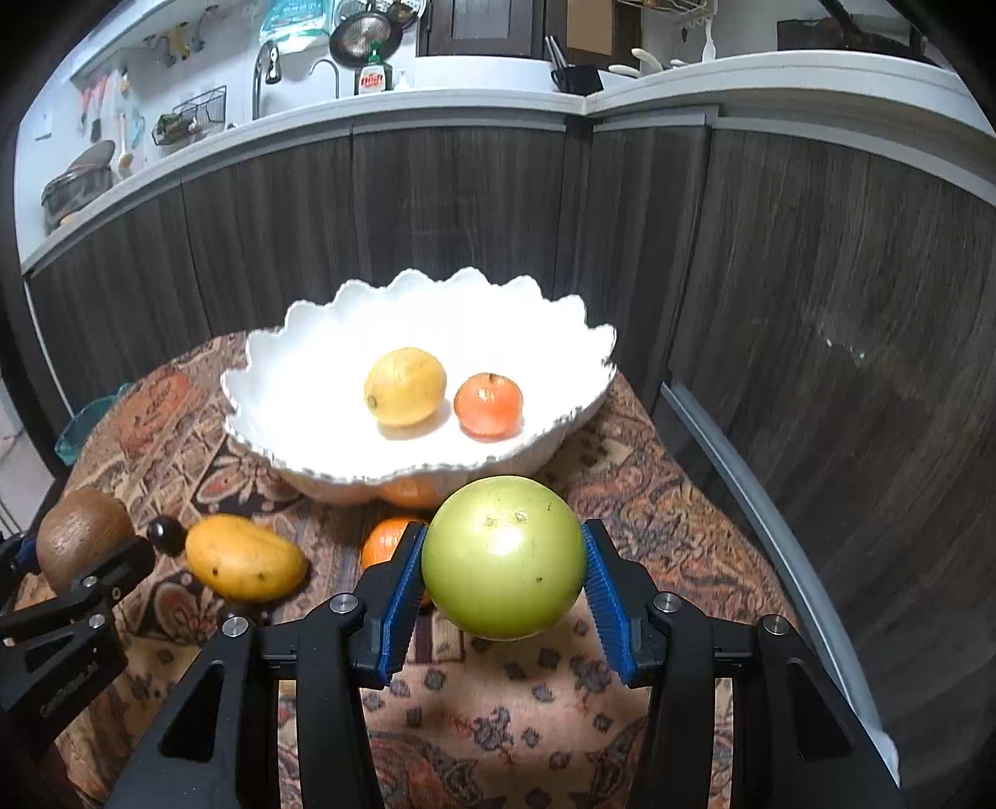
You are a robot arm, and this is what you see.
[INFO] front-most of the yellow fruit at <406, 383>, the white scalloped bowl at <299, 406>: yellow fruit
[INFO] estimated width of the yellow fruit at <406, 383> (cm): 5.6
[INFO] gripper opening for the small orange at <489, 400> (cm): 4.6
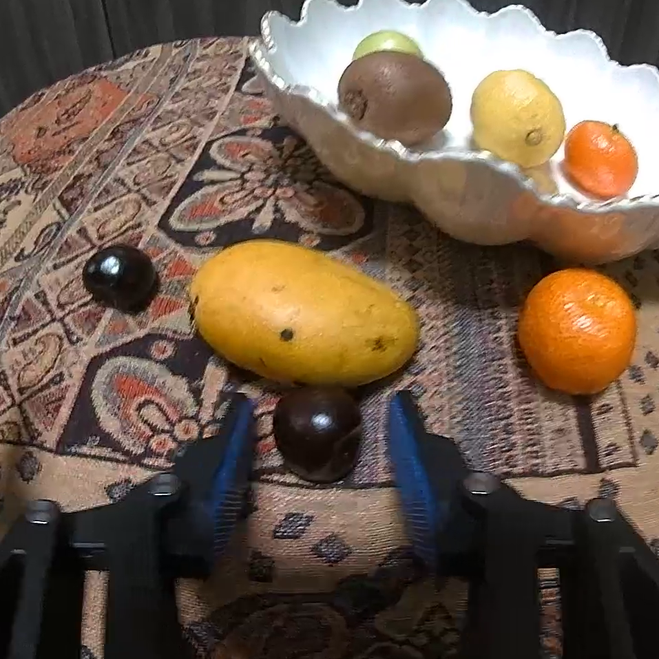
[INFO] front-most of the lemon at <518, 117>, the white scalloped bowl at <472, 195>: white scalloped bowl
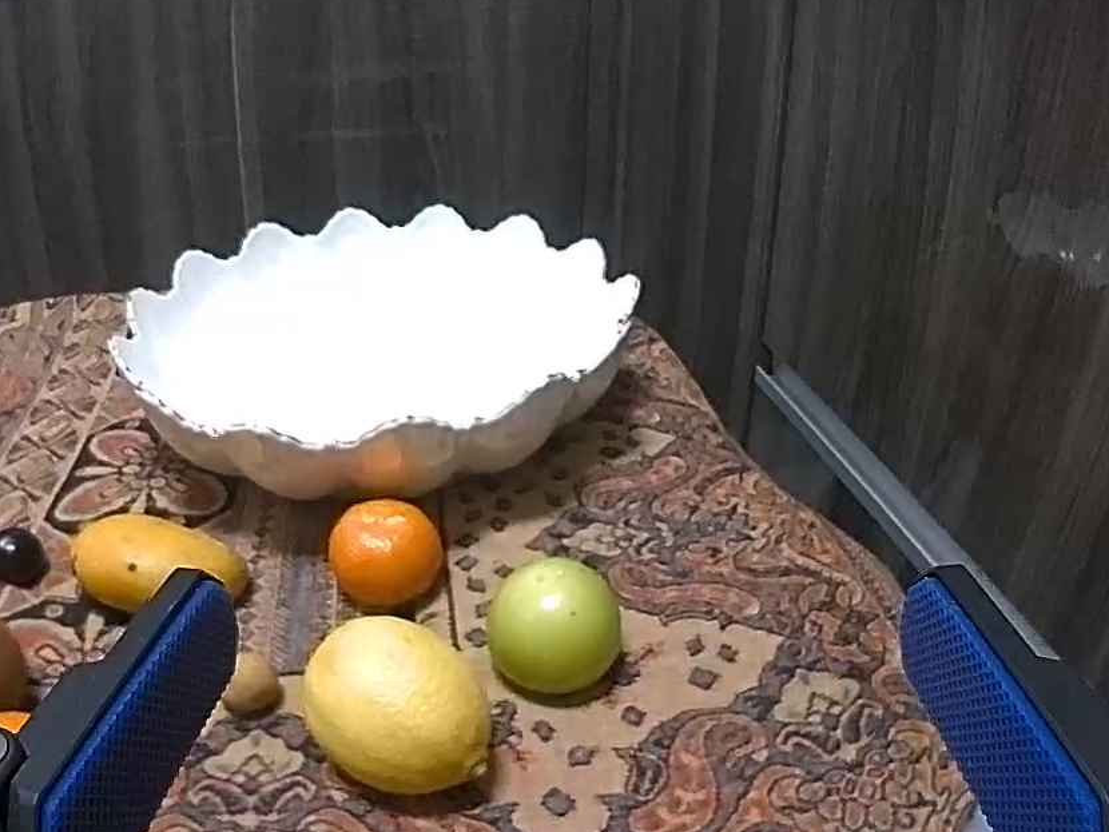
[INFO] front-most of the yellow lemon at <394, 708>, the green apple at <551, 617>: yellow lemon
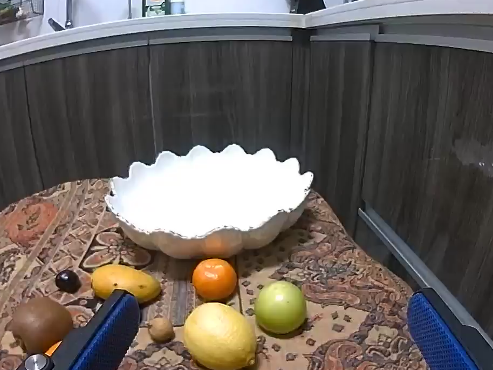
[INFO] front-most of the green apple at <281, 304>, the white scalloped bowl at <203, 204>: green apple
